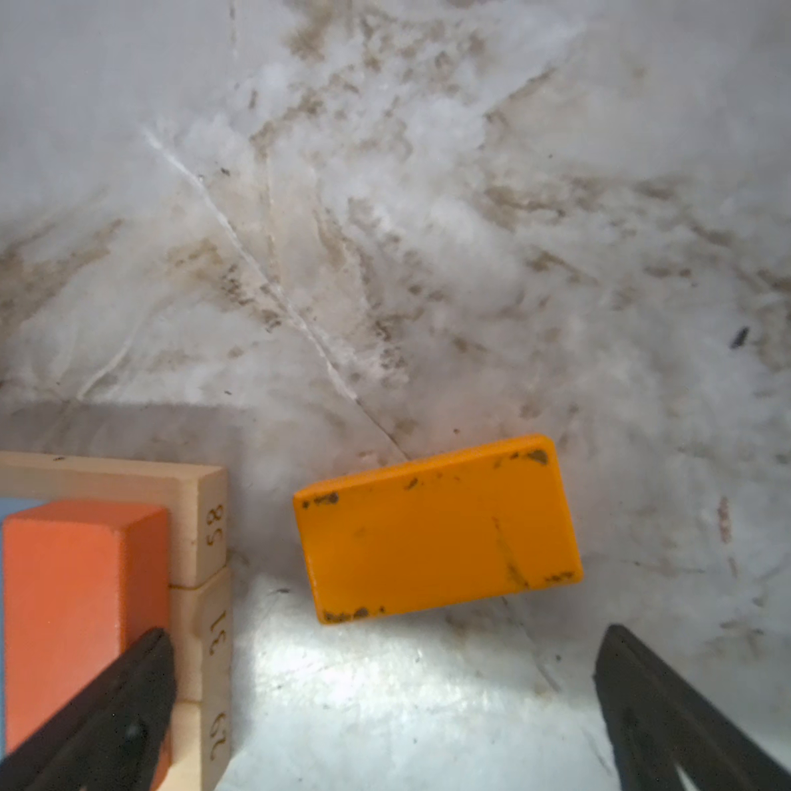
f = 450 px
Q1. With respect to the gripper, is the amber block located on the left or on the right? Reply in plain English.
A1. The amber block is positioned to the gripper's right.

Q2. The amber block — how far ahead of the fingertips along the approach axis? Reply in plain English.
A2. The amber block lies ahead of the gripper tips, along the gripper axis, by 1.2 centimeters.

